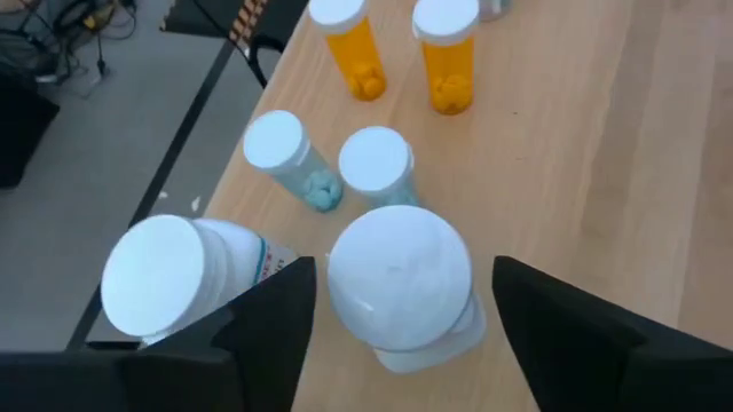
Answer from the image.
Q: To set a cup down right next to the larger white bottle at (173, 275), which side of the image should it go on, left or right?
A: Left
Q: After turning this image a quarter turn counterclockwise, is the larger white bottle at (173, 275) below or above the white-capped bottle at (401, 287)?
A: Below
